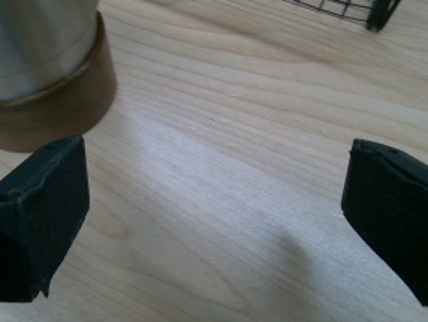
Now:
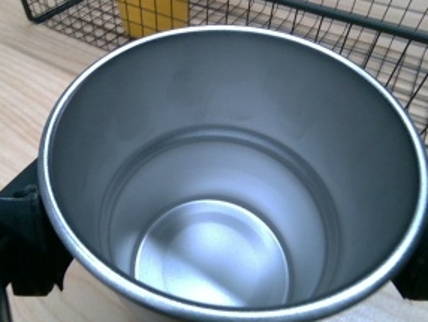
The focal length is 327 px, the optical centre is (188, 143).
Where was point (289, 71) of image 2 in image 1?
out of view
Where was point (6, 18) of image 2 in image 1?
out of view
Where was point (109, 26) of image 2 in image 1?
out of view
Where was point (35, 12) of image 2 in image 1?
out of view
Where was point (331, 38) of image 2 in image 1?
out of view
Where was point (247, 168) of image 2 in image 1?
out of view
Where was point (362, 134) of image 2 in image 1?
out of view
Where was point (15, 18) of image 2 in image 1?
out of view
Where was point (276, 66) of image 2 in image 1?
out of view
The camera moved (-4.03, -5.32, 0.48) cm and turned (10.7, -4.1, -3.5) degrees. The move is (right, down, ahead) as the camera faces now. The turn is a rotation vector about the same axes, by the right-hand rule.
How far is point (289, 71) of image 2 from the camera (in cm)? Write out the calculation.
In image 1: out of view, so can't triangulate
Depth: about 8.9 cm
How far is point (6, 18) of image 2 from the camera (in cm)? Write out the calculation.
In image 1: out of view, so can't triangulate
Depth: about 31.7 cm
